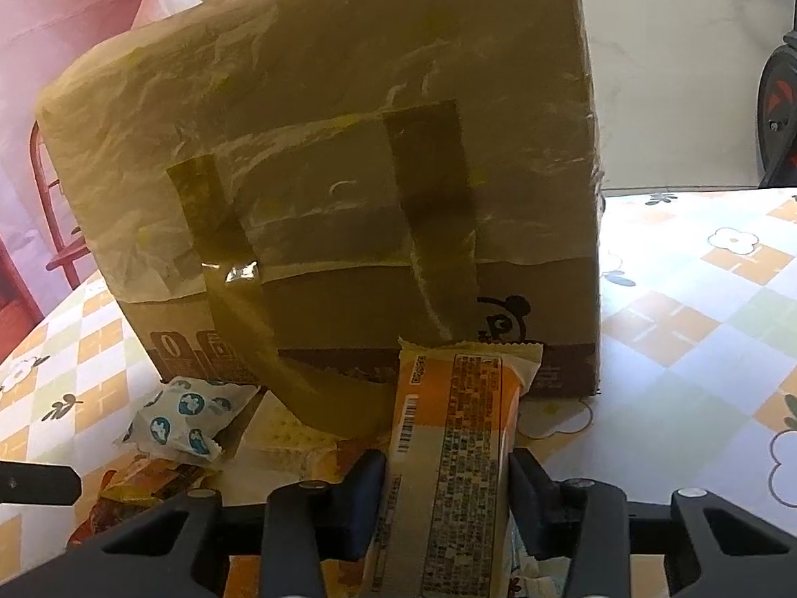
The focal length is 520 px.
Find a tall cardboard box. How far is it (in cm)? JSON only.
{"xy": [288, 81], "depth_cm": 17.0}
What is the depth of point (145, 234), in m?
0.234
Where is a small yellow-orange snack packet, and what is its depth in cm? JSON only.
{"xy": [441, 545], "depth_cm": 10.9}
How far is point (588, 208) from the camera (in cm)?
18.7
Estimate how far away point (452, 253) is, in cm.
20.6
